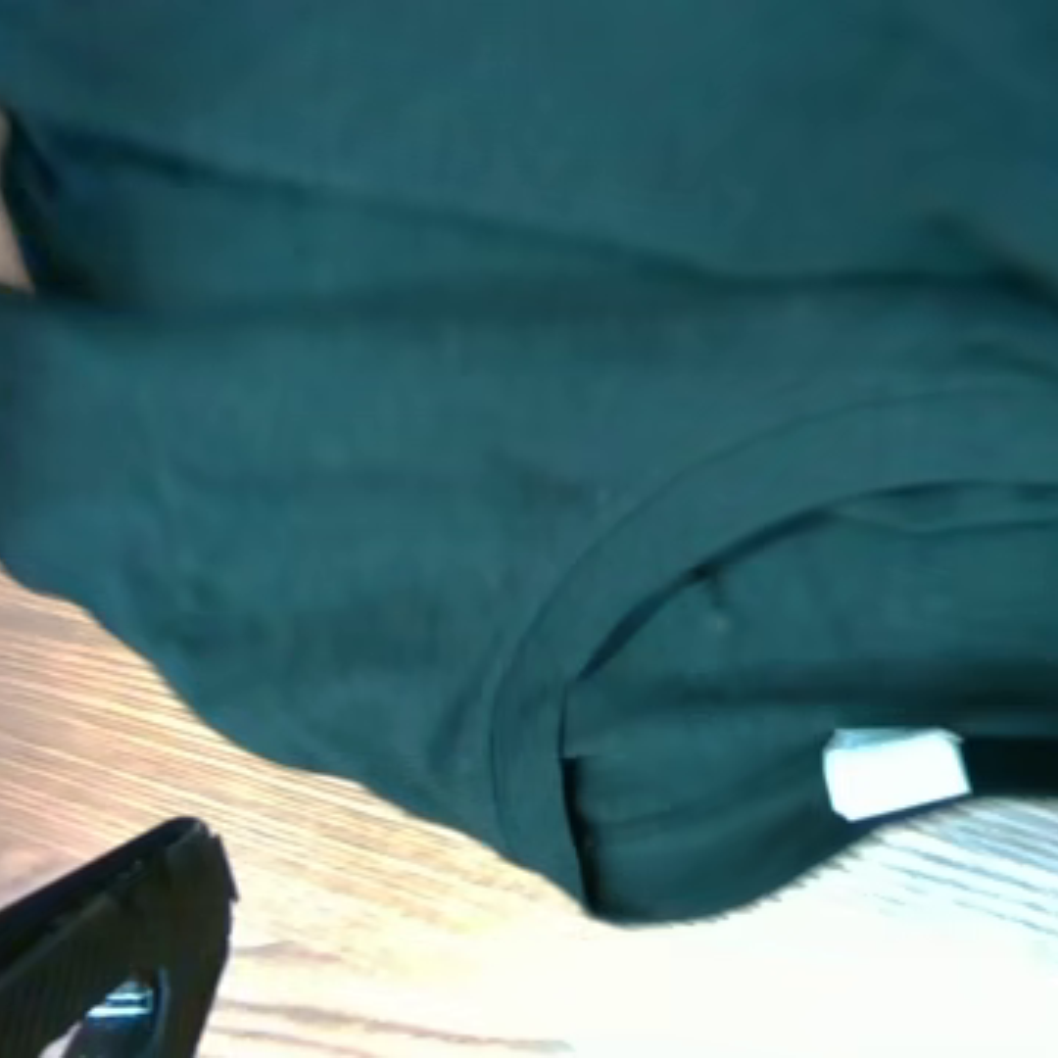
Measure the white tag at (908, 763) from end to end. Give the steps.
Physical size ≈ 3.0 cm
Edges: (826, 780), (958, 753)
Size in pixels = √((958 − 826)² + (780 − 753)²) = 135 px
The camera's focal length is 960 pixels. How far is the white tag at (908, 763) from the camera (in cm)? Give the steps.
Depth = focal length × physical size ÷ size in pixels = 960 × 3.0 ÷ 135 = 21.3 cm
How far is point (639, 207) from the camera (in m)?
0.25
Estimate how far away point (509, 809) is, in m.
0.26
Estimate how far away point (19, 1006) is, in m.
0.07
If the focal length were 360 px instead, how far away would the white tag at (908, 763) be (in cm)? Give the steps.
Depth = focal length × physical size ÷ size in pixels = 360 × 3.0 ÷ 135 = 8.0 cm
